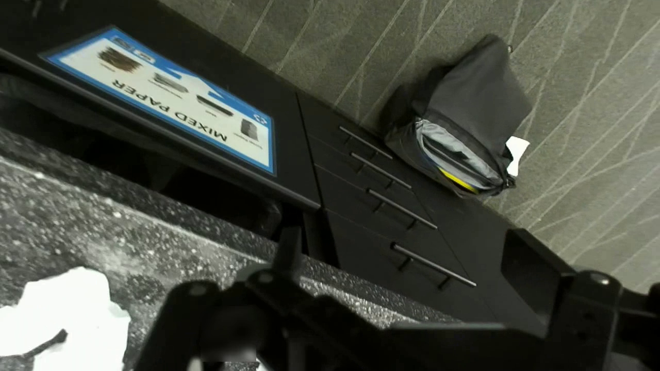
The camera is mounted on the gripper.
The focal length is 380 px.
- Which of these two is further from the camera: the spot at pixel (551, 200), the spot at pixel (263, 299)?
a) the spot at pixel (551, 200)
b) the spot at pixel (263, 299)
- a
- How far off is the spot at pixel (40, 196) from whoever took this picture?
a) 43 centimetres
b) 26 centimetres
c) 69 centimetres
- b
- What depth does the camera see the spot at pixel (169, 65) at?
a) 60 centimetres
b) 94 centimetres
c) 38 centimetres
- a
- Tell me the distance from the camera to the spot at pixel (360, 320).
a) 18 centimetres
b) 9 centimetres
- b
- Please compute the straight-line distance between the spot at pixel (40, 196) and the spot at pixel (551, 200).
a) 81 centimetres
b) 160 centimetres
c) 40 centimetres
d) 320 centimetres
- b
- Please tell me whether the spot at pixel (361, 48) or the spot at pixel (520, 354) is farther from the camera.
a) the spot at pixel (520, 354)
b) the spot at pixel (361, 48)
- b
